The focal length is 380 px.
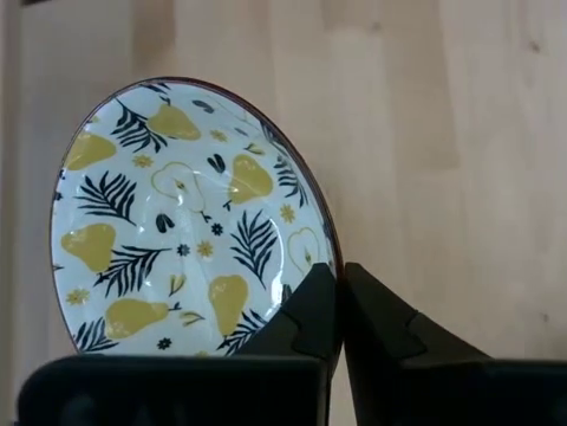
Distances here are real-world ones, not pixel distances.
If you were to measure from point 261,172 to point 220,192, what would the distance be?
0.020 m

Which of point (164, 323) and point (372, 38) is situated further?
point (372, 38)

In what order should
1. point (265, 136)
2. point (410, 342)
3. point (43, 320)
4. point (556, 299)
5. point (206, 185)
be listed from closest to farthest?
point (410, 342) < point (265, 136) < point (206, 185) < point (556, 299) < point (43, 320)

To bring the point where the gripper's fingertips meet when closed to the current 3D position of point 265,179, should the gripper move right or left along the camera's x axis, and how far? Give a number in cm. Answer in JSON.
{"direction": "left", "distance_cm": 2.1}

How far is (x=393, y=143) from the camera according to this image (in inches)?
11.91

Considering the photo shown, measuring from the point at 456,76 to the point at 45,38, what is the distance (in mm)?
410

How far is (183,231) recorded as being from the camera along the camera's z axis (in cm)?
14.5

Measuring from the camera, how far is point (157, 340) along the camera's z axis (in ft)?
0.467

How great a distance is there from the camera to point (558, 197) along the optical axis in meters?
0.267

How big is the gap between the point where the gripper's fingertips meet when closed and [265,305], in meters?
0.034

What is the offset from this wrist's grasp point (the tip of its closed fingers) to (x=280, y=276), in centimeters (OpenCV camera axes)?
(-1.6, 0.1, 2.1)

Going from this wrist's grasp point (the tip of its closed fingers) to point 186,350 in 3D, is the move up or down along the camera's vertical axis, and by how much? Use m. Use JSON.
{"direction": "down", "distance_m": 0.030}

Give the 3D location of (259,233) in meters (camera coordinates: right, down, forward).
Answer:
(-0.008, 0.007, 0.133)

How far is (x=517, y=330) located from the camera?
265 millimetres

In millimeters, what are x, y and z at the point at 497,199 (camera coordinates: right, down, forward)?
(160, -10, 278)

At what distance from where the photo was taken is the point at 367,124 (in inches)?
12.20

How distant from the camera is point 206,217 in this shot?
0.142m

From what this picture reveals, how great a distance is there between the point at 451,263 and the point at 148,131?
0.237 m

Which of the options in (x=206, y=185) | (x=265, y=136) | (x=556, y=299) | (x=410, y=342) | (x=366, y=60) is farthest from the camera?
(x=366, y=60)

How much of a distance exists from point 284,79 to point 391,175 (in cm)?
12.6

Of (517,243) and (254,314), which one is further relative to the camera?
(517,243)

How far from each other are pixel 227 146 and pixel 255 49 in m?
0.250

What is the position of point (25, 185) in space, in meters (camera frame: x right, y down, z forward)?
(-0.260, -0.028, 0.396)

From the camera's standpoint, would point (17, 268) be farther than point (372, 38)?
Yes

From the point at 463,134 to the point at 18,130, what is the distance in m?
0.431

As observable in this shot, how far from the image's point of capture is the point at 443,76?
11.73 inches

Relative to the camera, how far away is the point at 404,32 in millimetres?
310
